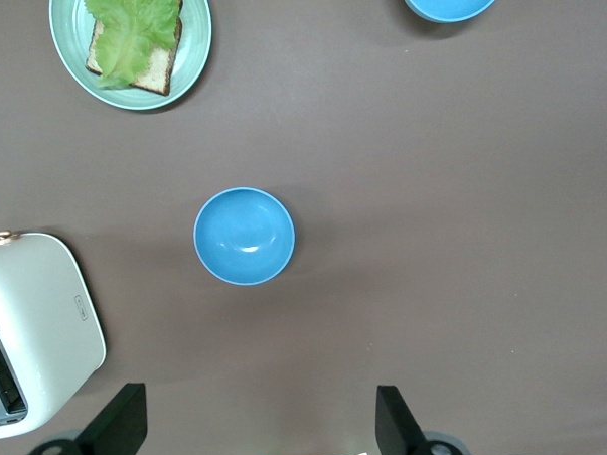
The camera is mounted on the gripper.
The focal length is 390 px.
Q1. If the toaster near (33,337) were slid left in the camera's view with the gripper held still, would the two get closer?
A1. no

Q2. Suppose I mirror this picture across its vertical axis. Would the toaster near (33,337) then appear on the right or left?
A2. right

